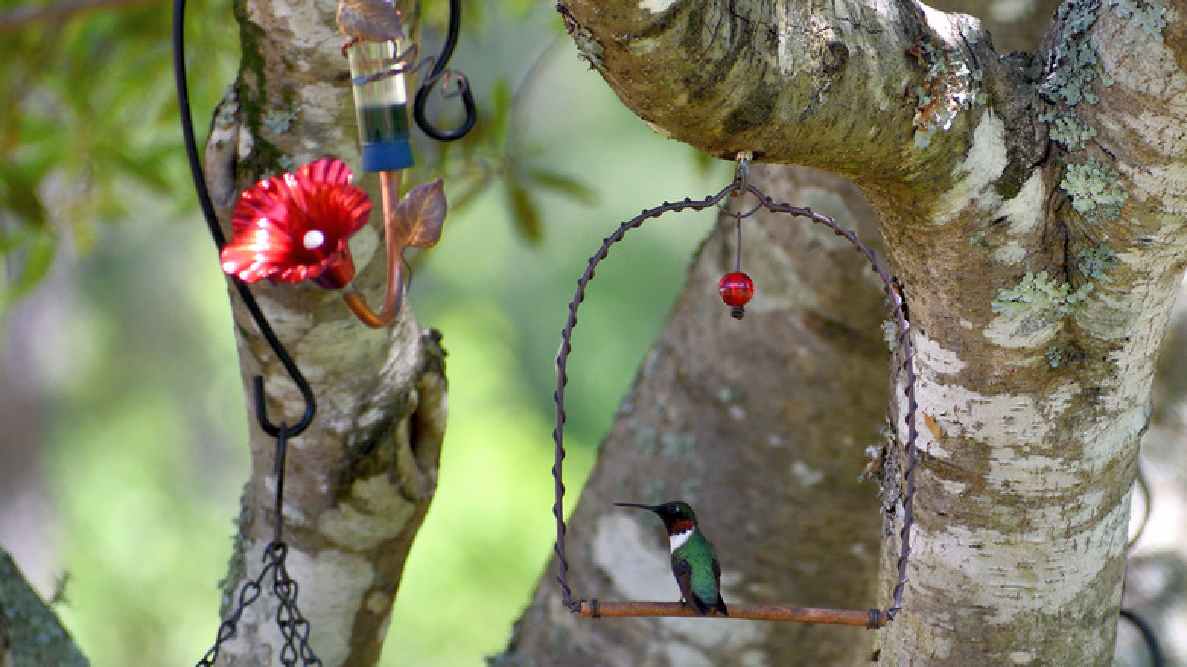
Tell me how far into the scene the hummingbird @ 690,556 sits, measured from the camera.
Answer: Approx. 0.768 metres
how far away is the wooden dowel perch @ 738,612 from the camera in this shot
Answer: Approx. 0.718 metres
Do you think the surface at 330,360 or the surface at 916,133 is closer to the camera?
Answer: The surface at 916,133
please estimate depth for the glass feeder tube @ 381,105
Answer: Approx. 0.729 metres
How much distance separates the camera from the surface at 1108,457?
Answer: Approx. 0.762 metres
